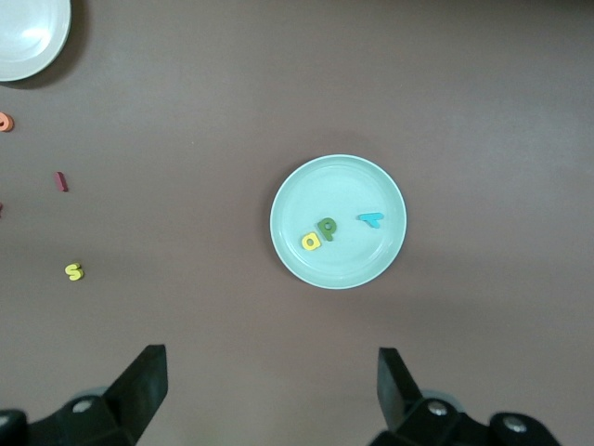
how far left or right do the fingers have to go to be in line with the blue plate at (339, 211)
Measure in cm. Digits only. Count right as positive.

+7.4

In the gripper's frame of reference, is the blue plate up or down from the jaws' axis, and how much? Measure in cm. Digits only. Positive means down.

-3.5

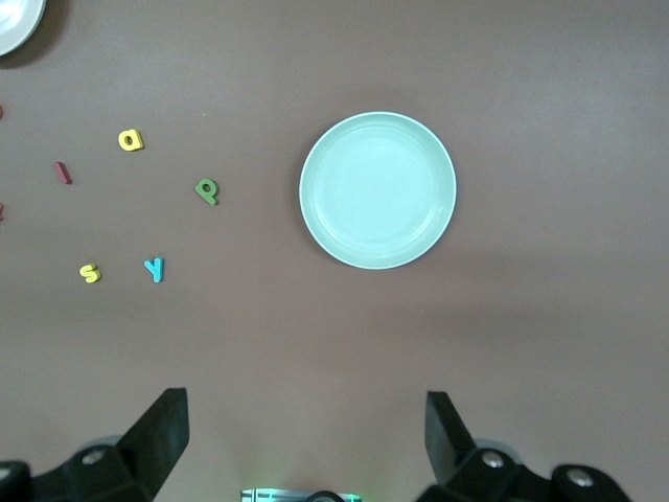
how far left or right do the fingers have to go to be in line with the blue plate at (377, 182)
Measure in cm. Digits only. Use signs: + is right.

+6.7

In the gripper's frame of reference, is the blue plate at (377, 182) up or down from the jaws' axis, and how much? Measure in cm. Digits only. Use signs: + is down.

-10.8

